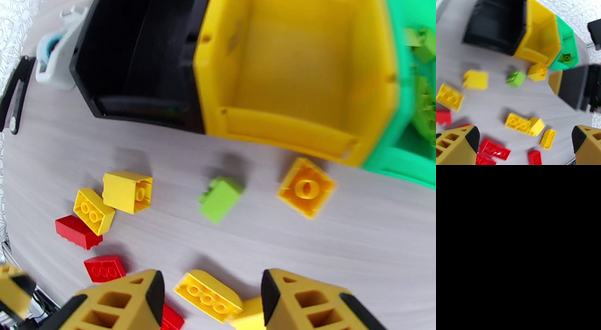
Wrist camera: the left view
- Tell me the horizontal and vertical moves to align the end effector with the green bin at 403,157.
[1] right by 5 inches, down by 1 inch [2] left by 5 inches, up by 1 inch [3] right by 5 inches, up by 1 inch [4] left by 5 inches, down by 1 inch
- 3
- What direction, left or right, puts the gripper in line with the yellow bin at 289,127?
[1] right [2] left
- 1
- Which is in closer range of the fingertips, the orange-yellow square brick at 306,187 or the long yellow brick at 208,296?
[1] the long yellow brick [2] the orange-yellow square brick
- 2
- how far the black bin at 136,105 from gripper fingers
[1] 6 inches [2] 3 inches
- 1
